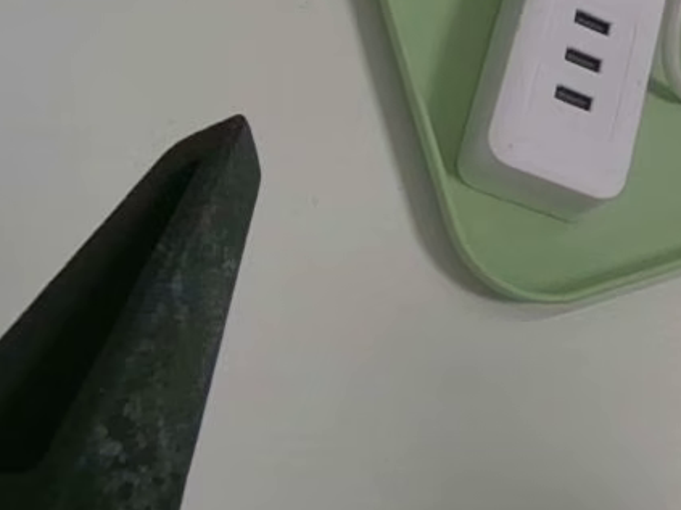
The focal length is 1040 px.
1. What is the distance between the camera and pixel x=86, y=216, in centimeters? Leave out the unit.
31.7
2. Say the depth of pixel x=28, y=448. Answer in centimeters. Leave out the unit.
8.8
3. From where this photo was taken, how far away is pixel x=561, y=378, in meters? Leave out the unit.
0.336
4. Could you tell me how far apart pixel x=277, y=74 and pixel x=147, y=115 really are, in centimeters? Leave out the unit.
4.1
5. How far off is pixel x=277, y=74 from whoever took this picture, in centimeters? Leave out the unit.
33.6
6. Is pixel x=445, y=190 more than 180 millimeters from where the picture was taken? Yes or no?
yes
